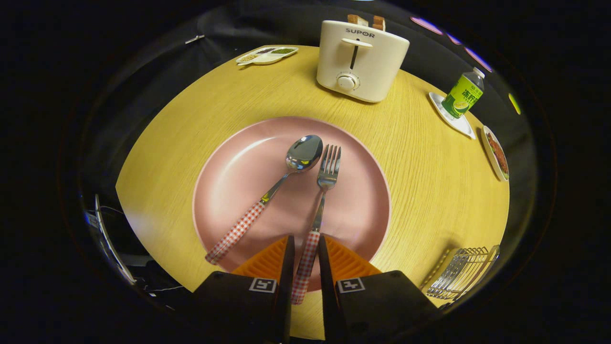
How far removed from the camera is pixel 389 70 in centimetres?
14.7

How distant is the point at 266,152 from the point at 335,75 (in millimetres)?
174

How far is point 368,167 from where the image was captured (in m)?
0.16

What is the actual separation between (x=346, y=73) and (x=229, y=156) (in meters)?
0.21

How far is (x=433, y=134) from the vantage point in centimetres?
20.6

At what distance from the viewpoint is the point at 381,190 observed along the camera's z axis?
0.485 ft

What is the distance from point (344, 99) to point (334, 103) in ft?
0.08

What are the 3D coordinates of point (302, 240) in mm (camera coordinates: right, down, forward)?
(-7, 69, 140)

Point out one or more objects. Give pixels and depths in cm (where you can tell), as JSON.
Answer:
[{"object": "wire cutlery holder", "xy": [460, 272]}, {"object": "toaster", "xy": [360, 59]}, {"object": "pink plate", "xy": [229, 181], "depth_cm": 15.6}, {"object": "spoon", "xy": [272, 191], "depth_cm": 15.4}, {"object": "fork", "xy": [319, 210], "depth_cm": 14.7}, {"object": "tabletop", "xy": [429, 181], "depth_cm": 17.4}]

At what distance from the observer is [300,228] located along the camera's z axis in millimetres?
144

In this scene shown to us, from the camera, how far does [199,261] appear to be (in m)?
0.13

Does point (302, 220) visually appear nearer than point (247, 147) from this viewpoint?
Yes

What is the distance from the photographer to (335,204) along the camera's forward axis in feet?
0.51

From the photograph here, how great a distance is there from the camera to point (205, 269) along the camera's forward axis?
0.412ft

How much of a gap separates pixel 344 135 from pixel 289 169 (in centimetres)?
7.5

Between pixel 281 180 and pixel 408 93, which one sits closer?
pixel 281 180

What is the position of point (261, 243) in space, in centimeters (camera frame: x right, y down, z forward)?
(-4.7, 7.3, 13.7)

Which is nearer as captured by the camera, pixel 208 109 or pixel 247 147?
pixel 247 147
